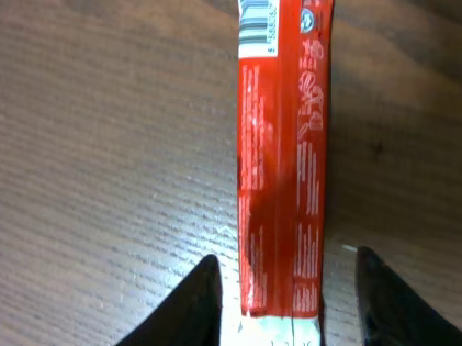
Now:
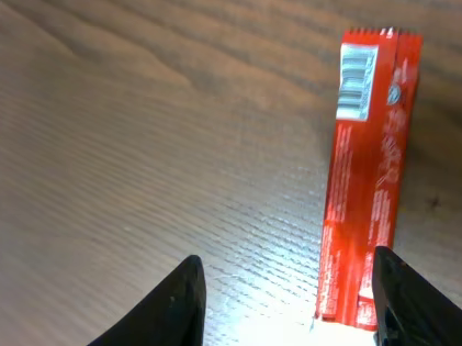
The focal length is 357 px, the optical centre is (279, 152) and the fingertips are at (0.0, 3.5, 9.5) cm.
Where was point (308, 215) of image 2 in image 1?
[225, 171]
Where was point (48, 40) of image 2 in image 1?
out of view
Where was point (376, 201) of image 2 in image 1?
[301, 157]
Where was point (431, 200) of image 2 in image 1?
[374, 146]
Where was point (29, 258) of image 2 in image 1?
out of view
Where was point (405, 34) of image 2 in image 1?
out of view
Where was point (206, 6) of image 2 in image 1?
out of view
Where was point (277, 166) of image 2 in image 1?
[184, 110]
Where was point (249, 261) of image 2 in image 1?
[151, 235]
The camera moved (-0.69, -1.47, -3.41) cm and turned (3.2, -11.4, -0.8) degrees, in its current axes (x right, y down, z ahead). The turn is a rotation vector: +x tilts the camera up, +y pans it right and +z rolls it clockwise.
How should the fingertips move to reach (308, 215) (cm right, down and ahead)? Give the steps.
Same point in image 1: (225, 171)
Lens distortion: small
Without the rotation = (225, 171) rotated by (-3.2, 11.4, 0.8) degrees = (296, 191)
Parallax in y = 191 - 215 = -24 px
Pixels from centre = 191 - 152 = 39 px
Depth = (focal length * move down - pixels from centre * move ahead) / parallax = (357 * (-1.47) - 39 * (-3.41)) / (-24) = (-524.79 - (-132.99)) / (-24) = -391.8 / (-24) = 16.3 cm
Right of the camera = (x - centre x) * depth / focal length = (308 - 279) * 16.3 / 357 = 1.3 cm
Down from the camera = (y - centre y) * depth / focal length = (215 - 152) * 16.3 / 357 = 2.9 cm
From the fingertips = (right, down, depth) - fingertips = (1.3, 2.9, 16.3) - (0.0, 3.5, 9.5) = (1.3, -0.6, 6.8) cm
If I closed now, would that point be between the fingertips? no
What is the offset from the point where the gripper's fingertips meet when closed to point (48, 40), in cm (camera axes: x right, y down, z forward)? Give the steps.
Same point in image 1: out of view, so can't triangulate
Depth ≈ 22.1 cm
Right of the camera ≈ -14.5 cm
Down from the camera ≈ -7.0 cm
From the fingertips = (right, down, depth) - fingertips = (-14.5, -7.0, 22.1) - (0.0, 3.5, 9.5) = (-14.5, -10.5, 12.6) cm
If I closed now, would that point be between the fingertips? no
